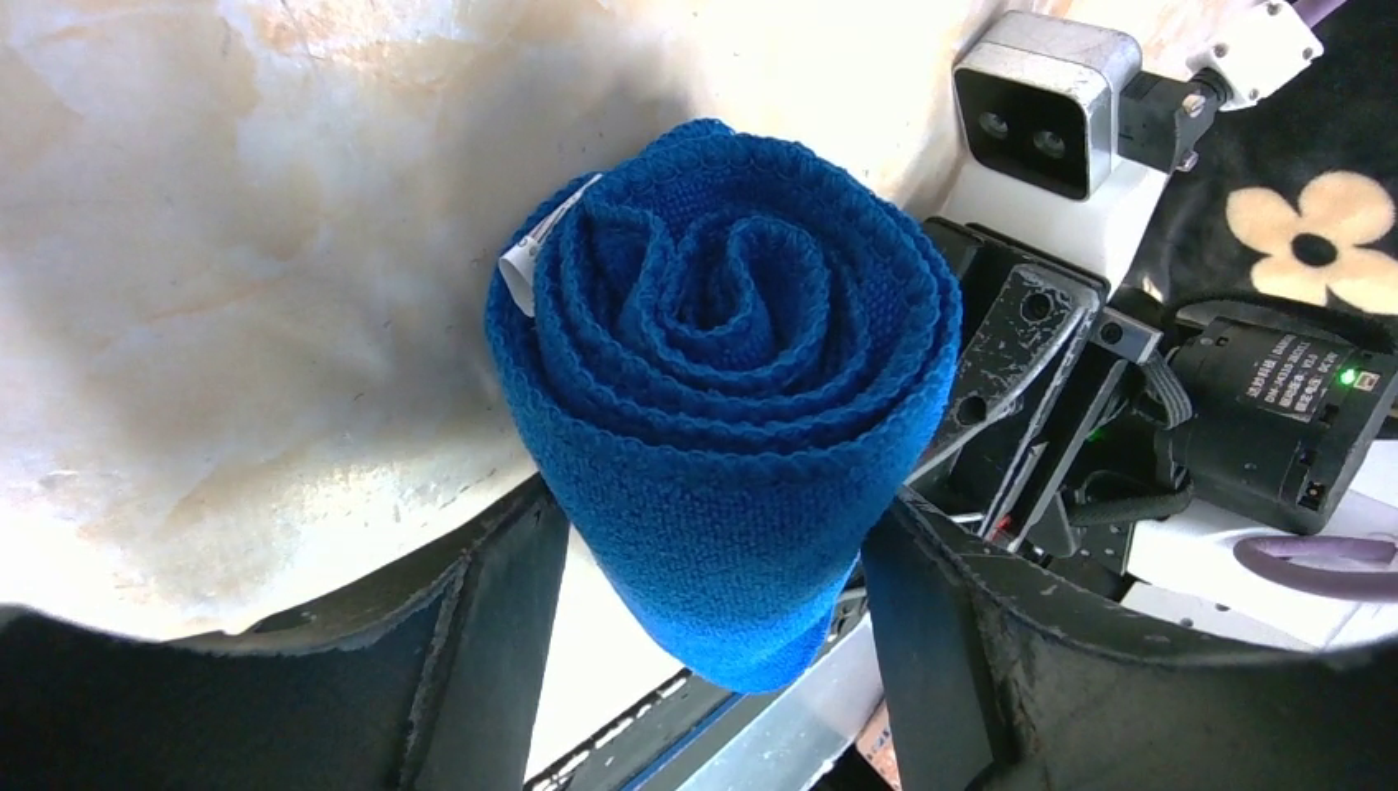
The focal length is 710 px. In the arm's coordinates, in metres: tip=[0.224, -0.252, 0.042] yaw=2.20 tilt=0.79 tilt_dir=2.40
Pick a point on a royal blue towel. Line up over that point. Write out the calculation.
Royal blue towel: at (726, 363)
Where the gripper would land: (607, 408)
Offset right in the image ≈ -0.018 m, ignoring height (the point only appears right of the landing spot because of the viewpoint)
Offset up in the image ≈ 0.055 m
Image right, in the arm's axes = (cos(yaw), sin(yaw)) = (cos(2.20), sin(2.20)) = (-0.589, 0.808)
Image up, in the arm's axes = (-sin(yaw), cos(yaw)) = (-0.808, -0.589)
Move = offset right * image right + offset up * image up = -0.018 * (-0.589, 0.808) + 0.055 * (-0.808, -0.589) = (-0.034, -0.047) m
New position = tip + move = (0.224, -0.252) + (-0.034, -0.047) = (0.190, -0.299) m
Distance to move = sqrt((-0.034)^2 + (-0.047)^2) = 0.058 m
Already lined up (within 0.02 m)? 0.058 >= 0.02, so no
